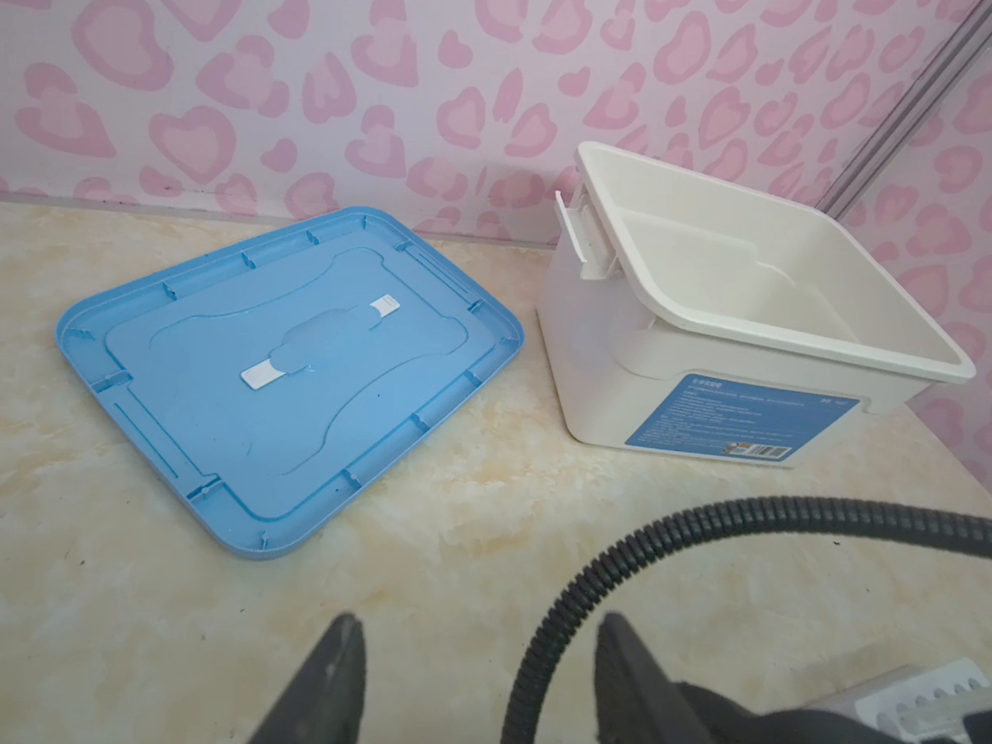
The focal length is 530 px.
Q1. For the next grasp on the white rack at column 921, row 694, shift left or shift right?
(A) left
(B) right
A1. (B) right

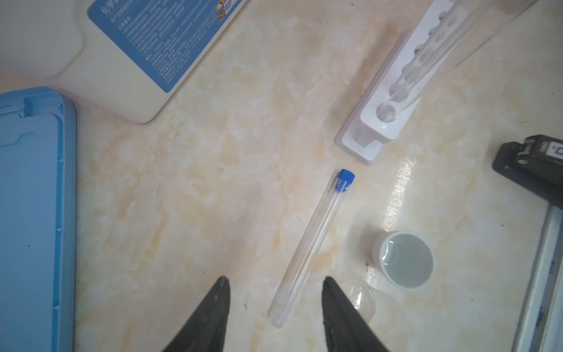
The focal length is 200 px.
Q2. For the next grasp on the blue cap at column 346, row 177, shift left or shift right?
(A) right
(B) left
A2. (A) right

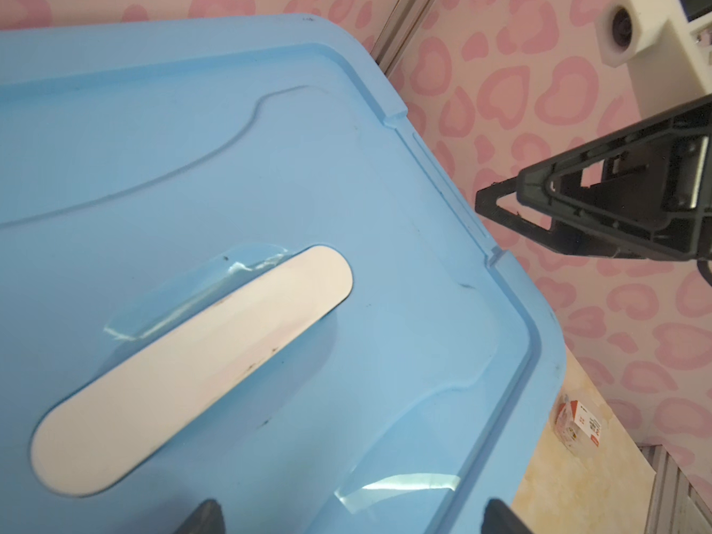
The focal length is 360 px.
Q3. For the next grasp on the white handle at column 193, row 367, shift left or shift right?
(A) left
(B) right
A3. (A) left

